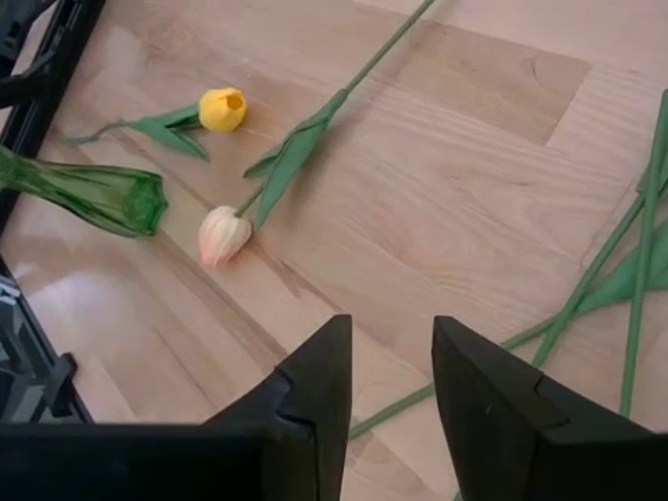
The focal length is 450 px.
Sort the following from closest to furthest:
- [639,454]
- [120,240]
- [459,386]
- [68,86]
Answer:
[639,454] → [459,386] → [120,240] → [68,86]

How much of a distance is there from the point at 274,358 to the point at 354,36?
23.5 cm

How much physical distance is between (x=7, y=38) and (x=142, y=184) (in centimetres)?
252.6

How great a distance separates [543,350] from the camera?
21.6 centimetres

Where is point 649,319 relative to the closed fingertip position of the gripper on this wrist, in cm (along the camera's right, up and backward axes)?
(12.8, -1.2, -8.7)

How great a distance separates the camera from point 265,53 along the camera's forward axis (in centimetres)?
37.3

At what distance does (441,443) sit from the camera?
0.781 feet

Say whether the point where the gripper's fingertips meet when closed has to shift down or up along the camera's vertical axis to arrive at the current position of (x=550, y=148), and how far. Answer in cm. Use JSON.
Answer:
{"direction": "up", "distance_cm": 7.3}

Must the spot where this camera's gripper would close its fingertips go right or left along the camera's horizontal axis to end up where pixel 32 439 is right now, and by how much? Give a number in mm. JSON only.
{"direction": "left", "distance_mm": 38}

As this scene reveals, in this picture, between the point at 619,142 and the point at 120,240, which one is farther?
the point at 120,240

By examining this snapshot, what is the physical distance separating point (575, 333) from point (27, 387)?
5.298 feet

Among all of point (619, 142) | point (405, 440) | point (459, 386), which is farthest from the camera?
point (405, 440)

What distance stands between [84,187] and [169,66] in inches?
6.20

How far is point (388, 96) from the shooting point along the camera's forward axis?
0.975 feet

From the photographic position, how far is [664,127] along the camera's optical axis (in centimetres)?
19.6

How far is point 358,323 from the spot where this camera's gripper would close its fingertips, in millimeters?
173

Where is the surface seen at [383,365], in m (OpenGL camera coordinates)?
(0.030, -0.068, -0.265)

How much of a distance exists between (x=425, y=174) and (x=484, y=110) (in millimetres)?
50

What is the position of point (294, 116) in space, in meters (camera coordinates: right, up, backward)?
(-0.030, 0.102, -0.342)

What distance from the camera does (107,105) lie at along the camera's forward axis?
0.504 meters

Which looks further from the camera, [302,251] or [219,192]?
[219,192]

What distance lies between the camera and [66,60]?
0.556 meters

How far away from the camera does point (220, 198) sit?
37.2 centimetres

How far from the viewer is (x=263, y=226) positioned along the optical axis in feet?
1.113

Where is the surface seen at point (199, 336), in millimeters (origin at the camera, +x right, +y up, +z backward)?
(-105, -67, -357)

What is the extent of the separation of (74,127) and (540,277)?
0.542m

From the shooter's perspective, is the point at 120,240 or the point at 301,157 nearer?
the point at 301,157
